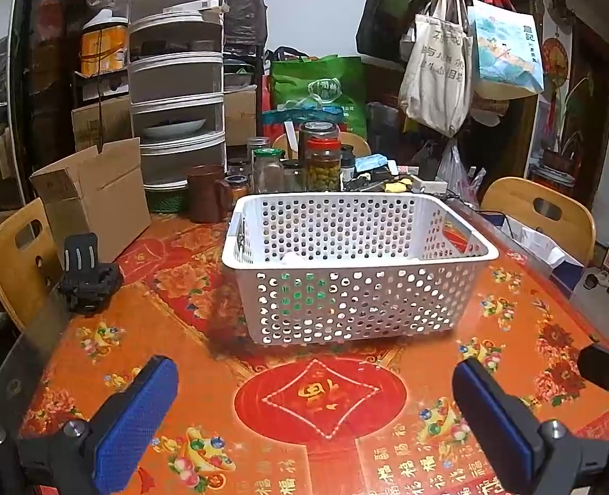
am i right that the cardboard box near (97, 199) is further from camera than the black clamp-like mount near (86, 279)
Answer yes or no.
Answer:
yes
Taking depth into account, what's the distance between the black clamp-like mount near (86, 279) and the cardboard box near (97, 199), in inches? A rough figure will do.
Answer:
I get 6 in.
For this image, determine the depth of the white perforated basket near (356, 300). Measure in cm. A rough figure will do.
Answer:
33 cm from the camera.
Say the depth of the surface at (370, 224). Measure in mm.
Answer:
The depth is 514 mm.
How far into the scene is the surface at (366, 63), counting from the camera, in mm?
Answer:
Maybe 1362 mm.
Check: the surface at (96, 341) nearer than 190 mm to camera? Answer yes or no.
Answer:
no
